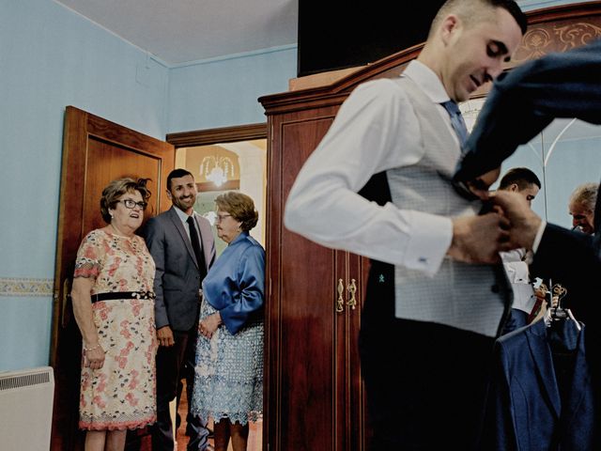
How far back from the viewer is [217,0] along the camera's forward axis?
3.80 meters

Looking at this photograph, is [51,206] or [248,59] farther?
[248,59]

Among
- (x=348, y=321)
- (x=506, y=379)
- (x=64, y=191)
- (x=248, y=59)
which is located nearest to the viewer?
(x=506, y=379)

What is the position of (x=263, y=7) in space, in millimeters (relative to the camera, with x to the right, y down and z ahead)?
(-253, -1483, 3889)

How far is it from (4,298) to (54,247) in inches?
18.1

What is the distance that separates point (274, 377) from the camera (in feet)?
10.5

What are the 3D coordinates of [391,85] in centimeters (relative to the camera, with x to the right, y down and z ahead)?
(16, -24, 98)

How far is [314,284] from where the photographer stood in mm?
3180

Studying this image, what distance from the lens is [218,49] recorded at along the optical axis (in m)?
4.51

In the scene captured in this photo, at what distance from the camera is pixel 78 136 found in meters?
3.77

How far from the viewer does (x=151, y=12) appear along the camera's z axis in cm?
398

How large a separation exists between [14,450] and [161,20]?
2.92 meters

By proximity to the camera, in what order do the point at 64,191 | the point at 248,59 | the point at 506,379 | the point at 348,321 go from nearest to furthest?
the point at 506,379 < the point at 348,321 < the point at 64,191 < the point at 248,59

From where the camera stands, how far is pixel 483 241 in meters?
0.91

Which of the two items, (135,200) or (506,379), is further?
(135,200)

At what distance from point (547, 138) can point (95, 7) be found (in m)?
3.07

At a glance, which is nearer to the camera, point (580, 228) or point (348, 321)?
point (580, 228)

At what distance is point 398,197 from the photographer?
976 millimetres

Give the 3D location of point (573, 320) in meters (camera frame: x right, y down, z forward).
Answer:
(0.88, 0.31, 1.84)

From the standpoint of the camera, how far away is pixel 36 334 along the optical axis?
354 cm

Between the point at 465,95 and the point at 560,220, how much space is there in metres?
1.83

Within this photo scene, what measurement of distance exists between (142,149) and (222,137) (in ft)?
2.05

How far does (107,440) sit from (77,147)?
1.85 m
